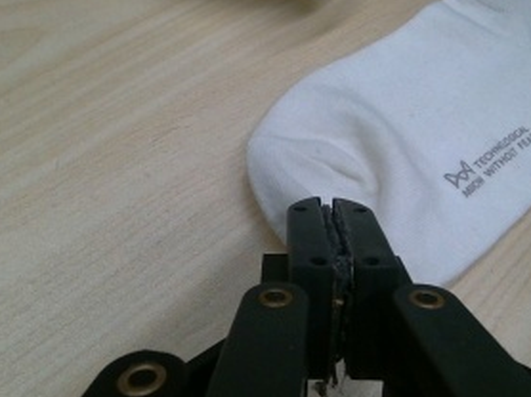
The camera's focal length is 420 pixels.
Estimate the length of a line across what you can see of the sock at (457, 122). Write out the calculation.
Physical size ~ 8.2 cm
Edge pixels: (388, 36), (526, 209)
Size in pixels = sqrt((526 - 388)**2 + (209 - 36)**2) = 221 px
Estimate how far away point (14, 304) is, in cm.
10.0
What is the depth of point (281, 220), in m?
0.108
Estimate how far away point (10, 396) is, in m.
0.092
